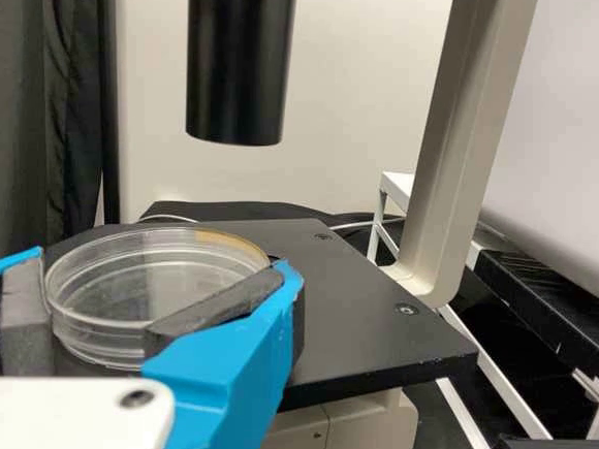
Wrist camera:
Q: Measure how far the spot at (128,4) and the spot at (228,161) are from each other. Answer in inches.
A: 12.6 inches
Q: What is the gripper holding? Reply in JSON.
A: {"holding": "clear round petri dish"}
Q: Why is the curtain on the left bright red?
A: It isn't red; it's black.
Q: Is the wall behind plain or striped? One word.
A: Plain
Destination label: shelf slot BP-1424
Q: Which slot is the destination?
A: Slot BP-1424
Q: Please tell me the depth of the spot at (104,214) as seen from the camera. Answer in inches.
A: 35.6 inches
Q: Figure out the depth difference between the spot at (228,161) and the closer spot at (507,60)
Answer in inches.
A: 26.1 inches
